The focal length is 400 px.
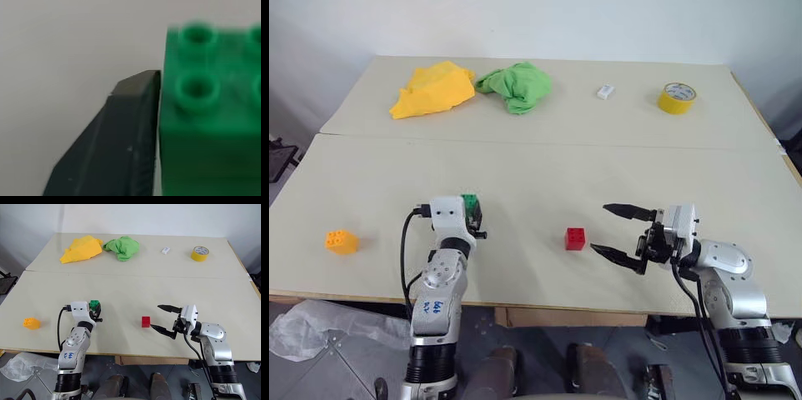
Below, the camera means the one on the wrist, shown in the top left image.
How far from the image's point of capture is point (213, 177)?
0.093m

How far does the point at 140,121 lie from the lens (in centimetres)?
7.4

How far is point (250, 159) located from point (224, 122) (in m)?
0.012

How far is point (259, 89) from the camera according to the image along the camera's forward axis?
80 millimetres

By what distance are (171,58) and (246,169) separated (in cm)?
3.1

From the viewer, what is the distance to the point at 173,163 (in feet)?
0.297

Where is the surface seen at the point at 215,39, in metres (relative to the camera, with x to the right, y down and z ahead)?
(0.019, -0.013, 0.089)

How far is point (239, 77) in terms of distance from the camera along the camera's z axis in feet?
0.282

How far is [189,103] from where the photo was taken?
8.0 centimetres

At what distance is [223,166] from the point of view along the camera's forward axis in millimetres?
89

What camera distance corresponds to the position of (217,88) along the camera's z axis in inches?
3.13

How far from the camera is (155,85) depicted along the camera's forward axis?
0.092 m

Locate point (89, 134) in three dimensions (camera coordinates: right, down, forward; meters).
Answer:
(-0.007, 0.006, 0.073)

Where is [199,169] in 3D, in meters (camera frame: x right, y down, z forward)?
(0.016, 0.016, 0.091)
